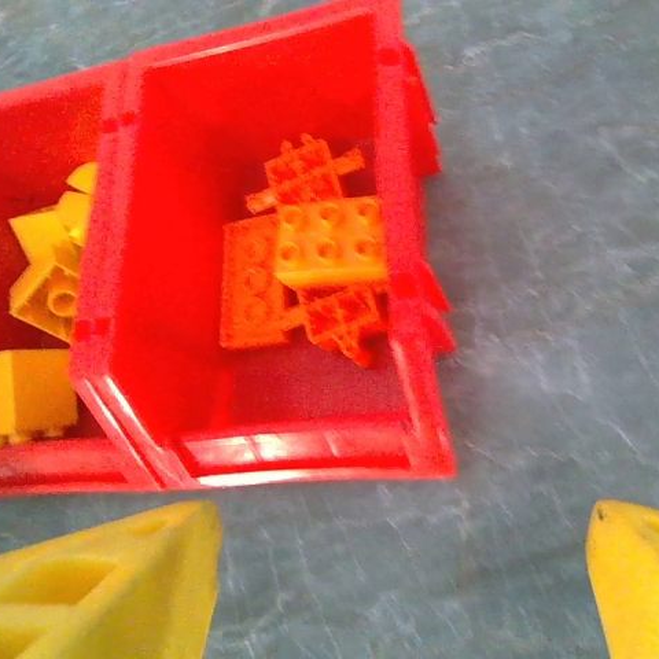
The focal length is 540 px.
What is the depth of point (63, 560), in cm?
7.0
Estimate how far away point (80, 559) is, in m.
0.07
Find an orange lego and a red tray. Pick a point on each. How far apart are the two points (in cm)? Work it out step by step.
Orange lego: at (253, 294), depth ≈ 25.3 cm
Red tray: at (180, 122), depth ≈ 24.0 cm
Gap in the image plane ≈ 8.2 cm
Depth gap = 25.3 - 24.0 = 1.3 cm
Straight-line distance = √(gap in the image plane² + depth gap²) = √(8.2² + 1.3²) = 8.3 cm
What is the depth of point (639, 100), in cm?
24.8
